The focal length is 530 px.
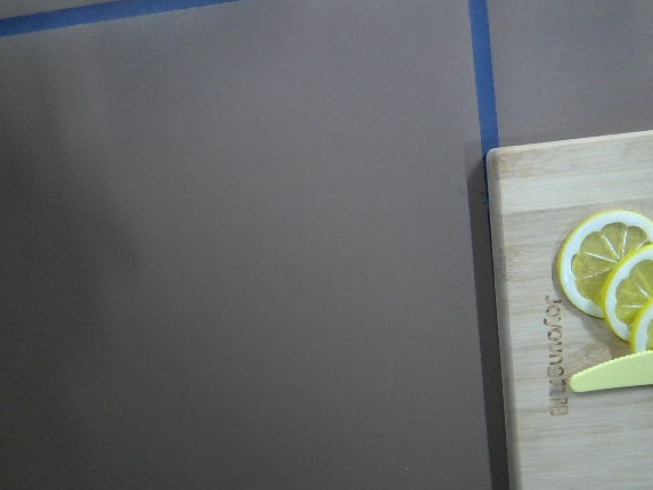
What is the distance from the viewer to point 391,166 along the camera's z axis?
30.3cm

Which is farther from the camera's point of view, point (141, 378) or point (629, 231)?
point (141, 378)

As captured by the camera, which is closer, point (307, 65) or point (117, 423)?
point (307, 65)

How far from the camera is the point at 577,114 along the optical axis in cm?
29.7

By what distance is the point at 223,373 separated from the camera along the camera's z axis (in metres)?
0.318

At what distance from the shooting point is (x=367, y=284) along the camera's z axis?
310mm

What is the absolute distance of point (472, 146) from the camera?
30.1 cm

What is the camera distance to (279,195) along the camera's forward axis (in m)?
0.306

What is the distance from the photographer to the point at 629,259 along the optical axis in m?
0.281

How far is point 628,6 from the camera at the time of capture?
29.0cm

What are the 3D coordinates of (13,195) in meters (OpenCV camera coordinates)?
(-0.185, -0.029, 0.309)

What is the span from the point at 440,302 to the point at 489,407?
7.0 centimetres

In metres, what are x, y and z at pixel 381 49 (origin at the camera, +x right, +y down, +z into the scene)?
(0.031, -0.109, 0.296)

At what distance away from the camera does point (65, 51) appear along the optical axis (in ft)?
0.984

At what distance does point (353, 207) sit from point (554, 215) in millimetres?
109

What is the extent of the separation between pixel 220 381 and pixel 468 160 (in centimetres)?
19.5

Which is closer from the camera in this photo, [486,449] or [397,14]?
[397,14]

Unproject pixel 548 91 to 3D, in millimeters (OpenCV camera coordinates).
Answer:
(123, -85, 296)

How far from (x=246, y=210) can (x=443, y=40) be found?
14.6 centimetres

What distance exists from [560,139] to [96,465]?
0.336 m

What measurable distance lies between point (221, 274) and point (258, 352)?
5.2 centimetres
